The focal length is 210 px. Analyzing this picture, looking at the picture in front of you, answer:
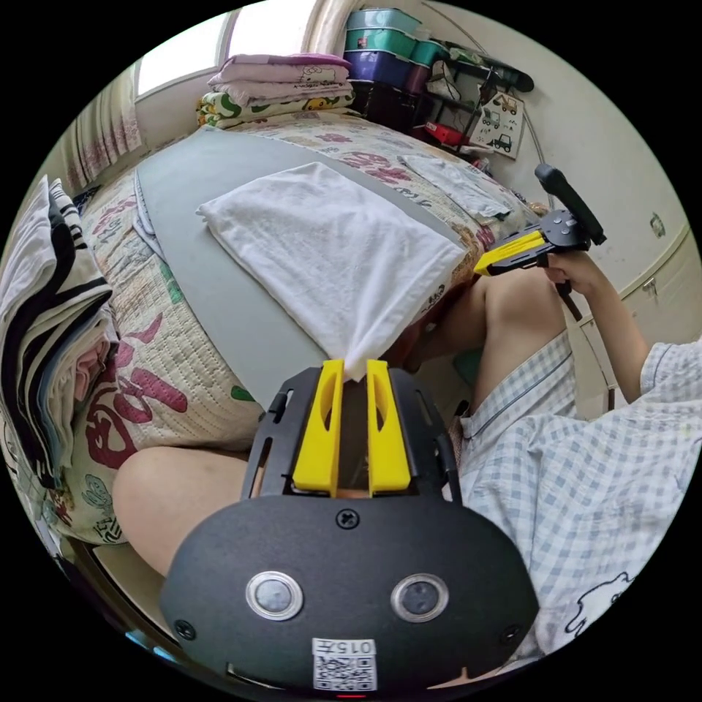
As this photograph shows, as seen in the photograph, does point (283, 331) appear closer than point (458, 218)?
Yes

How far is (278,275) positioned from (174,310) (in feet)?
0.80

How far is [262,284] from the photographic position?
36.8 cm

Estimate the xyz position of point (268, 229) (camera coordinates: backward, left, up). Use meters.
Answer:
(-0.400, 0.194, 0.298)

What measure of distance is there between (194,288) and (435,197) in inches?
38.89

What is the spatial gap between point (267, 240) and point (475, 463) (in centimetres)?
74.8

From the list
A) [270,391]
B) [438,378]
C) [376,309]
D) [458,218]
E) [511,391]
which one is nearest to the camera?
[270,391]

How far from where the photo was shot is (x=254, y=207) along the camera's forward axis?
408 millimetres

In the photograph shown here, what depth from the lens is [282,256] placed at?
37.7 centimetres

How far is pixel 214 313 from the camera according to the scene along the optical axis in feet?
1.09

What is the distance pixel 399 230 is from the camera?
1.371 ft

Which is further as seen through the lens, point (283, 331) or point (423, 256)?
point (423, 256)

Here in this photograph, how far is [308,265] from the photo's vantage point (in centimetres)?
37.8

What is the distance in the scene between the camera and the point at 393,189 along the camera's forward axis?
602 millimetres

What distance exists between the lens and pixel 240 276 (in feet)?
1.21

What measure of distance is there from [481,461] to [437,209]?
0.90 metres

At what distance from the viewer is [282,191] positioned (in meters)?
0.44

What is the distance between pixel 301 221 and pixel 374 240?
0.18 metres

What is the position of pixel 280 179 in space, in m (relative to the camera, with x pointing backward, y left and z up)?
(-0.458, 0.218, 0.542)

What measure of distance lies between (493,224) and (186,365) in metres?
1.34

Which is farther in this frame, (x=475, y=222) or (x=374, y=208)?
(x=475, y=222)

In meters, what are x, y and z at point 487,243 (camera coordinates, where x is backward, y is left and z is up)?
(-0.733, -0.616, 0.524)

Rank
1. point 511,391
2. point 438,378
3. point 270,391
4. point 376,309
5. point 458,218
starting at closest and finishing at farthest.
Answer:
point 270,391 → point 376,309 → point 511,391 → point 458,218 → point 438,378
